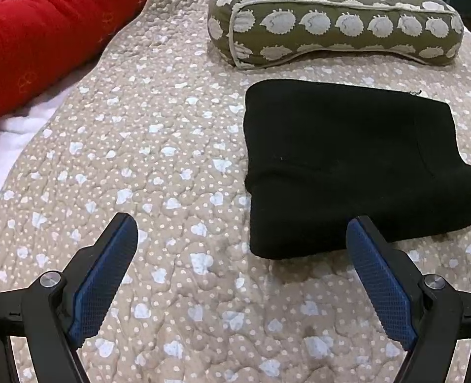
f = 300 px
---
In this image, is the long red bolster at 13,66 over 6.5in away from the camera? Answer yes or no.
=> yes
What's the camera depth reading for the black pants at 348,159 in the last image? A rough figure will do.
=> approx. 9in
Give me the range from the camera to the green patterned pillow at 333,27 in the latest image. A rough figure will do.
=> approx. 14in
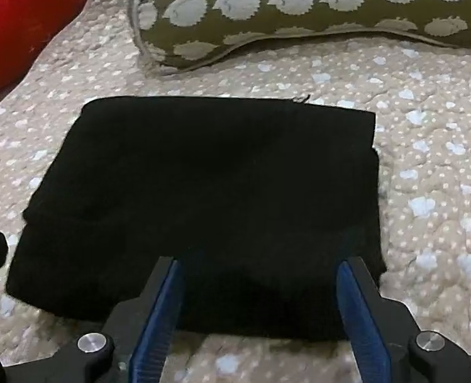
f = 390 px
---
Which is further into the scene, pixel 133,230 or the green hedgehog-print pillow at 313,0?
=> the green hedgehog-print pillow at 313,0
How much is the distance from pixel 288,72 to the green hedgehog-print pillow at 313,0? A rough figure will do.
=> approx. 3in
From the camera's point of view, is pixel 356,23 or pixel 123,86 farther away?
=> pixel 123,86
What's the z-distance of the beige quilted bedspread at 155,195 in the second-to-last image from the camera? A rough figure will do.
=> approx. 10in
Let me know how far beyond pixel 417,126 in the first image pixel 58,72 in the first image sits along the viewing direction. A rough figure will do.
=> approx. 6in
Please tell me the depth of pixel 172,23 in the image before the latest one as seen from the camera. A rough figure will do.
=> approx. 20in
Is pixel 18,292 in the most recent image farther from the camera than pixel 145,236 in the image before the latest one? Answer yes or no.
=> no
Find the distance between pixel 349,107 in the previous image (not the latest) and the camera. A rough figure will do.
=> approx. 9in
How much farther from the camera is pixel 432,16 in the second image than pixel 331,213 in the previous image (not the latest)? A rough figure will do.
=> 5in
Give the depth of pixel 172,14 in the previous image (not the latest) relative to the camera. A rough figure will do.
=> approx. 20in
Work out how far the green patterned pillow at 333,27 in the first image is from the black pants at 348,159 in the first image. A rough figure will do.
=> approx. 9in
